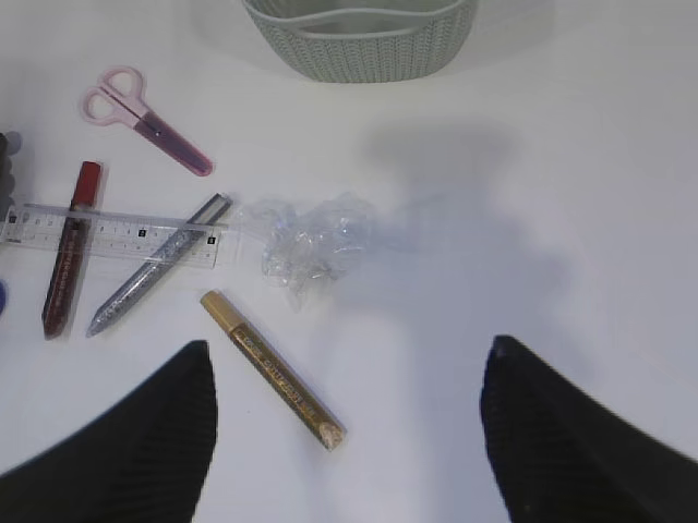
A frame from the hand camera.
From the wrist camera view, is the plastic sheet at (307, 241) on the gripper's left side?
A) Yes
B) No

A) Yes

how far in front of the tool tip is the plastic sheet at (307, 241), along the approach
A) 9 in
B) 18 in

A) 9 in

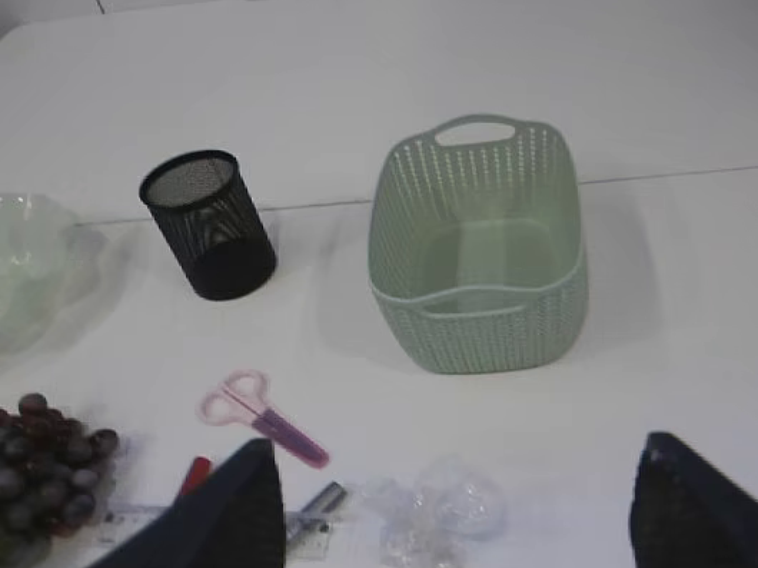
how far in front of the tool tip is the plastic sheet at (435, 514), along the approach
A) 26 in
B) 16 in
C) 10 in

C) 10 in

